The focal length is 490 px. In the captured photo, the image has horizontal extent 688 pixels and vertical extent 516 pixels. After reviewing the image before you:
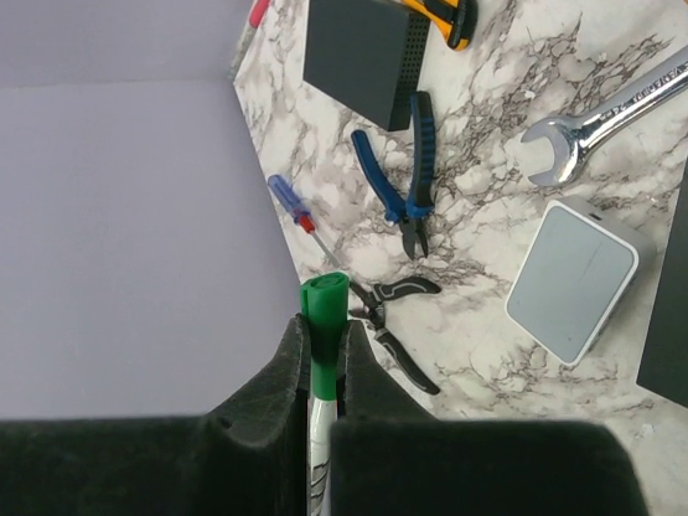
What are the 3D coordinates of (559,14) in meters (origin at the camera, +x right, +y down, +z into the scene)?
(0.139, -0.157, 0.311)

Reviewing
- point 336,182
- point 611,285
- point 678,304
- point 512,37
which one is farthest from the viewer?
point 336,182

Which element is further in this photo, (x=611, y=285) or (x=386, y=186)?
(x=386, y=186)

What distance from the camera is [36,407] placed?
579mm

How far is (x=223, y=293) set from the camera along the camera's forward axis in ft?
2.36

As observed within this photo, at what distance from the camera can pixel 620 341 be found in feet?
1.06

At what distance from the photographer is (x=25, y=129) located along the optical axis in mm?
663

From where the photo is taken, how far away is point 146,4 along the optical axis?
0.62 m

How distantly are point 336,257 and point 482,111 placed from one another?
293 millimetres

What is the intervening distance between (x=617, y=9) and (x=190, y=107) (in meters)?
0.65

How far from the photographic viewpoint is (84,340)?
0.62 metres

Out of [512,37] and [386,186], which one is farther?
[386,186]

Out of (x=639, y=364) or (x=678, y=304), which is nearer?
(x=678, y=304)

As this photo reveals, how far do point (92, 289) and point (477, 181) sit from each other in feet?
1.69

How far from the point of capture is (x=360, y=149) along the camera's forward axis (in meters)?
0.50

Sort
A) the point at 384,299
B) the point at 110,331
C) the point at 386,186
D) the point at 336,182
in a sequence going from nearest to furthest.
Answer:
the point at 386,186
the point at 384,299
the point at 336,182
the point at 110,331

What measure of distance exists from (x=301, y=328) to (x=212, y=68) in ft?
2.50

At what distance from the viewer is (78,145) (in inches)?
27.08

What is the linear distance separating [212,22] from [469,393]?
23.58 inches

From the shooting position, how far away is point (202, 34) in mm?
707

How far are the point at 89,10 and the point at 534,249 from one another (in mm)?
591

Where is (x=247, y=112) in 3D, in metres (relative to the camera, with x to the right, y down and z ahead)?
(-0.148, -0.224, 0.754)

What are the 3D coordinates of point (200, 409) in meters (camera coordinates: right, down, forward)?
(-0.195, 0.206, 0.658)
